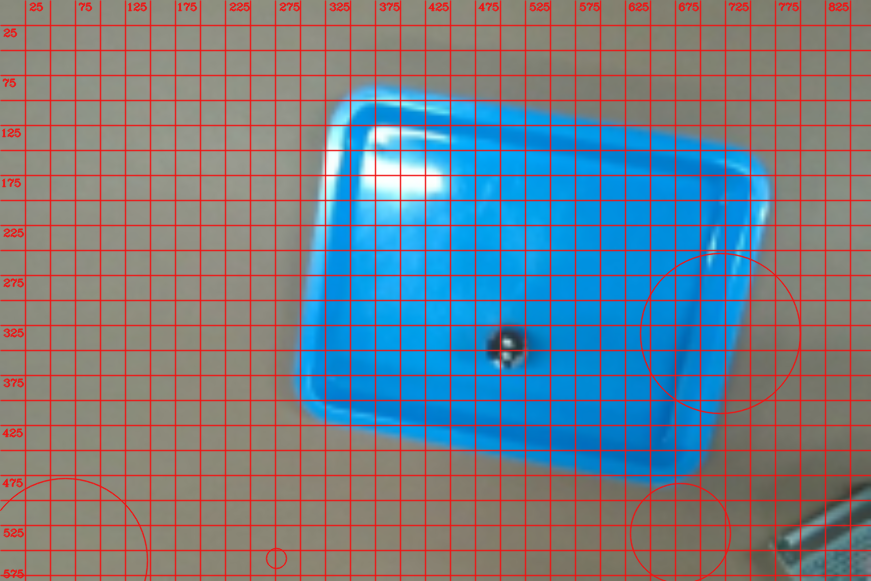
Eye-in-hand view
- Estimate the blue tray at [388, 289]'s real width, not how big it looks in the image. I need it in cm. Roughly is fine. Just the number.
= 34
